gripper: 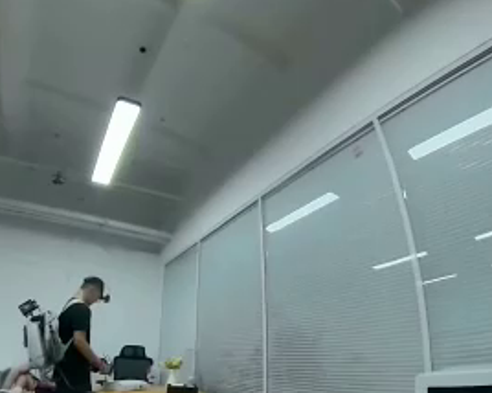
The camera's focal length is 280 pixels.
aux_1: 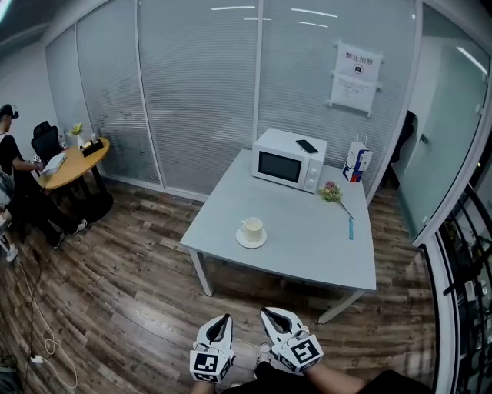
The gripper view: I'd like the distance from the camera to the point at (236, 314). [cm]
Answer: 210 centimeters.
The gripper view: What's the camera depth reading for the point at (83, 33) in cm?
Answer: 223 centimeters.
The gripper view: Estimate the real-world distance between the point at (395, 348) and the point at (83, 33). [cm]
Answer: 324 centimeters.
